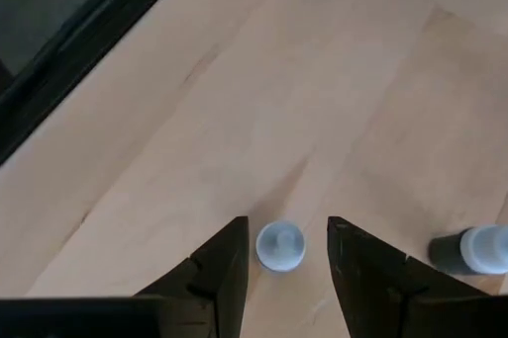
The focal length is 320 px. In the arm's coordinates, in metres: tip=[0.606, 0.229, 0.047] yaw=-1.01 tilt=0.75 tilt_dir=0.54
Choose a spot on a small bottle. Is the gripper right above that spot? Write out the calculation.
Small bottle: at (489, 250)
Going straight down, the gripper lands at: (283, 246)
Offset right in the image ≈ 0.071 m
Offset up in the image ≈ -0.007 m
Image right, in the arm's axes = (cos(yaw), sin(yaw)) = (cos(-1.01), sin(-1.01)) = (0.532, -0.847)
Image up, in the arm's axes = (-sin(yaw), cos(yaw)) = (0.847, 0.532)
Move = offset right × image right + offset up × image up = 0.071 × (0.532, -0.847) + (-0.007) × (0.847, 0.532) = (0.032, -0.064) m
New position = tip + move = (0.606, 0.229) + (0.032, -0.064) = (0.638, 0.165) m
Distance to move = √(0.032² + (-0.064)²) = 0.072 m
Lined up (within 0.02 m)? 0.072 ≥ 0.02, so no
